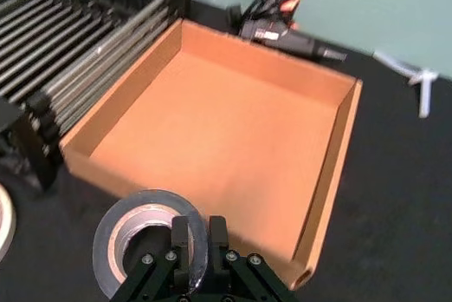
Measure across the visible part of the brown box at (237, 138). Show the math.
Physical size ≈ 20.2 cm
Edge pixels: (121, 77), (336, 190)
Apparent size = √((336 - 121)² + (190 - 77)²) = 243 px
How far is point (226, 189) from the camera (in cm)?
28.8
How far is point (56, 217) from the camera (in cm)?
26.5
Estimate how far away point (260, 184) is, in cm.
29.3
